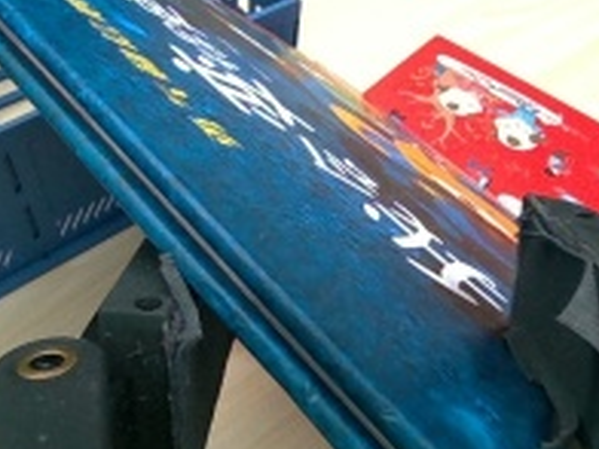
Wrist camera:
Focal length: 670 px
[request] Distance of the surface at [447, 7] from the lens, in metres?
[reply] approx. 0.509 metres
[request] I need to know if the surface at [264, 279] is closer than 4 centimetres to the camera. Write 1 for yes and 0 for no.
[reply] 0
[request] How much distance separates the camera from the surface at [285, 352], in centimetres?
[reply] approx. 8.3 centimetres
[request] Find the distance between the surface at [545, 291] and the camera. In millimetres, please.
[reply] approx. 91 millimetres
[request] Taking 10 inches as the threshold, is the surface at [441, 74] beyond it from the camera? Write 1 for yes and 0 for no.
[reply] 1
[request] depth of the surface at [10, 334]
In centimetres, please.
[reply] approx. 32.5 centimetres
